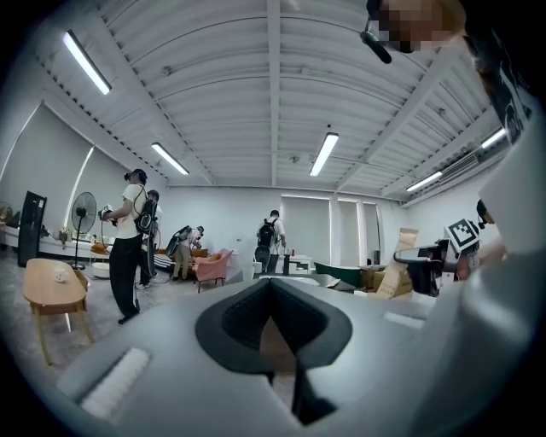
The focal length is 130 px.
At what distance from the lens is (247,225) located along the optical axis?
3595 millimetres

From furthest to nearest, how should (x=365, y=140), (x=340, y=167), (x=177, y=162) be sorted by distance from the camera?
(x=340, y=167)
(x=177, y=162)
(x=365, y=140)

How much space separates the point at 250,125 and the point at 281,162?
1.176 meters

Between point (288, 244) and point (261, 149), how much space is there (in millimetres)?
2513

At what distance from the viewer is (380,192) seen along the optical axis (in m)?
3.518

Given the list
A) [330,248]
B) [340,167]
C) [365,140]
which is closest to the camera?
[365,140]

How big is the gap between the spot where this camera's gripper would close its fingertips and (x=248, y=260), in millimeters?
3498

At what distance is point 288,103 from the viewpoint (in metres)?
1.476

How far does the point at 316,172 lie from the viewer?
2.584m

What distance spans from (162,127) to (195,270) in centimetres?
270.2

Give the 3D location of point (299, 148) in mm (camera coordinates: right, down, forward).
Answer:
(621, -1328, 2375)

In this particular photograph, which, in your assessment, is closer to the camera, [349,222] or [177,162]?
[177,162]

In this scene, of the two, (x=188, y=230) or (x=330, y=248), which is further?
(x=330, y=248)

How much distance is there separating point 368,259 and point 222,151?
502.3cm

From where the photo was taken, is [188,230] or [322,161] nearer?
[322,161]

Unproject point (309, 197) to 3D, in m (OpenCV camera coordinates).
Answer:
(1.241, -0.541, 3.833)

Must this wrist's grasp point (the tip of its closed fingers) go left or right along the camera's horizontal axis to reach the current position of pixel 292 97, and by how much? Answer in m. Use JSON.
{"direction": "right", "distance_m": 0.310}

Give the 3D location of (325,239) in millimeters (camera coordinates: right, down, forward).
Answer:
(1665, 717, 3571)

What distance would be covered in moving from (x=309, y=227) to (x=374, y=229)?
2328mm

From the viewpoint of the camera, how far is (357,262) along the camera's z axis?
132.97 inches

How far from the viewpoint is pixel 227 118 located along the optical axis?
1.740 metres

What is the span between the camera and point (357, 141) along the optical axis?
6.324 ft

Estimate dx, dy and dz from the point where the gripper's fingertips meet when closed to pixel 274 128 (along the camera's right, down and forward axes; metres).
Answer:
(0.076, -1.396, 1.660)

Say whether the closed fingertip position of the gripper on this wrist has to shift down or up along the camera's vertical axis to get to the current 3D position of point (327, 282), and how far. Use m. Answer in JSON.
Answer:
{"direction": "down", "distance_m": 0.452}

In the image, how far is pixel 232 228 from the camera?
3.571 m

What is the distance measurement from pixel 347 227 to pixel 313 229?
45.44 inches

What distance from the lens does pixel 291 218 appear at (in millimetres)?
3707
